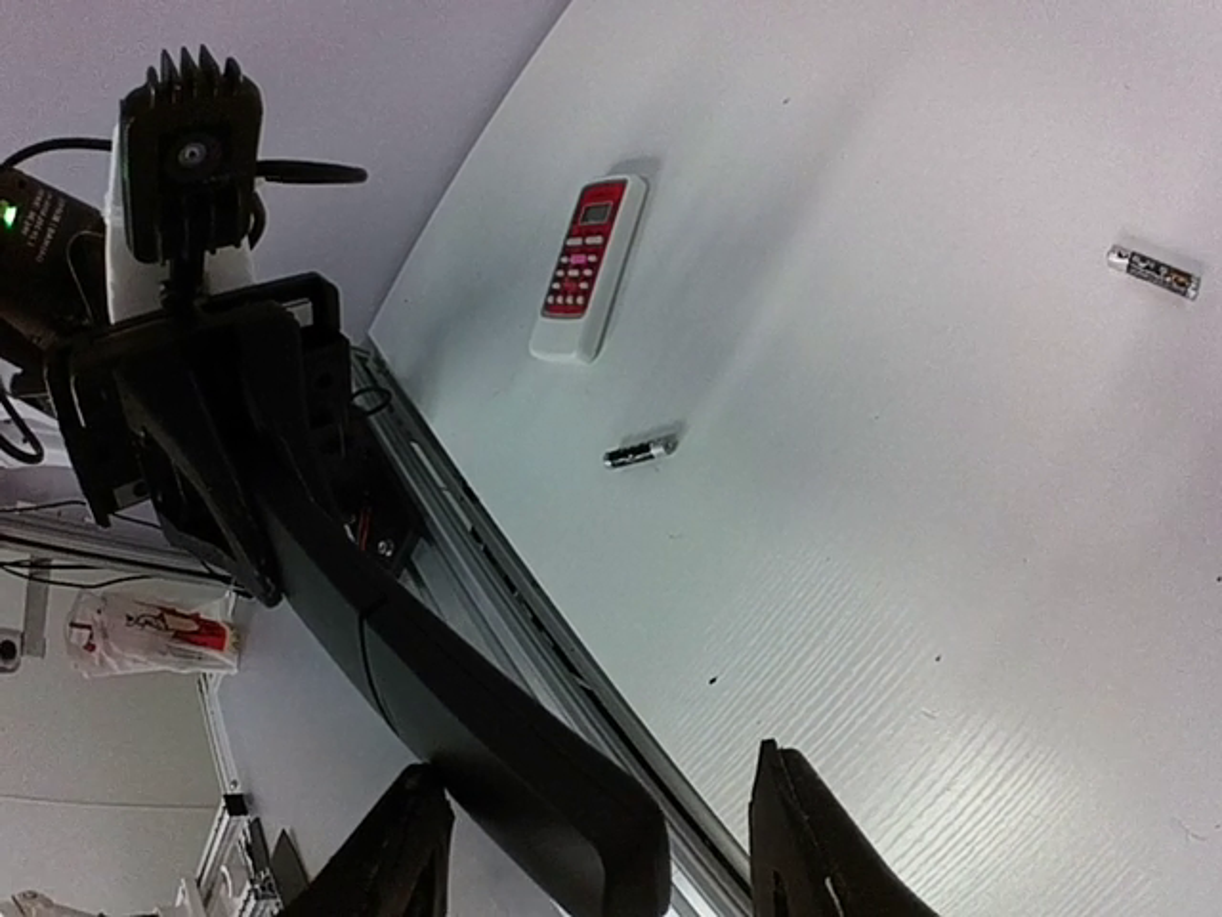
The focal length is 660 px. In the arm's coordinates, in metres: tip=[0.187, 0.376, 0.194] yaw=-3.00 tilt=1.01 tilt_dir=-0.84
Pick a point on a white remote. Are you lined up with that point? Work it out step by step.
White remote: at (587, 272)
Spot straight below the gripper: (593, 794)
Offset right in the picture ~ -0.162 m
Offset up in the picture ~ 0.262 m
Picture right, in the arm's axes = (cos(yaw), sin(yaw)) = (cos(-3.00), sin(-3.00)) = (-0.990, -0.141)
Picture up, in the arm's axes = (-sin(yaw), cos(yaw)) = (0.141, -0.990)
Move = offset right * picture right + offset up * picture up = -0.162 * (-0.990, -0.141) + 0.262 * (0.141, -0.990) = (0.197, -0.237) m
Goal = tip + move = (0.187, 0.376) + (0.197, -0.237) = (0.384, 0.139) m
Distance to move = sqrt(0.197**2 + (-0.237)**2) = 0.308 m
Lined up (within 0.02 m)? 0.308 >= 0.02, so no
